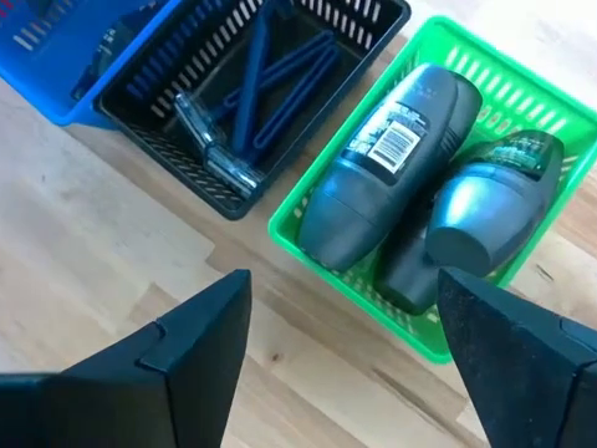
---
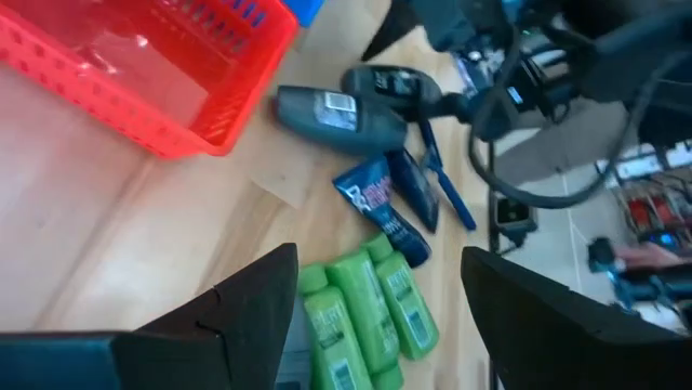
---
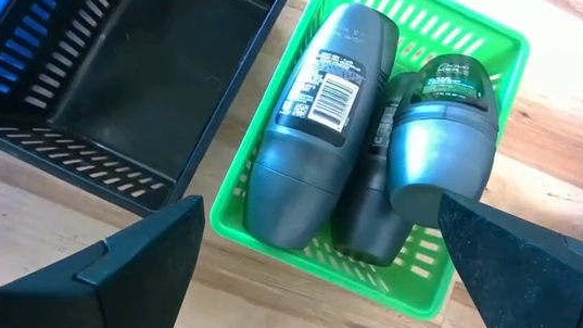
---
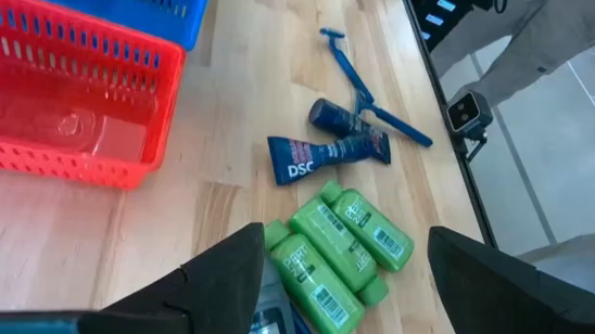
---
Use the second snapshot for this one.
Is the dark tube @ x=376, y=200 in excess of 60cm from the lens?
No
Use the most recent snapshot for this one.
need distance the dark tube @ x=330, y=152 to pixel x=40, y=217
20.6cm
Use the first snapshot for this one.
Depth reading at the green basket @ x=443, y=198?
18.6cm
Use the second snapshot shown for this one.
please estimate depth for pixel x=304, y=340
18.3cm
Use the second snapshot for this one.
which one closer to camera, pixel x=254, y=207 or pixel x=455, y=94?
Pixel x=254, y=207
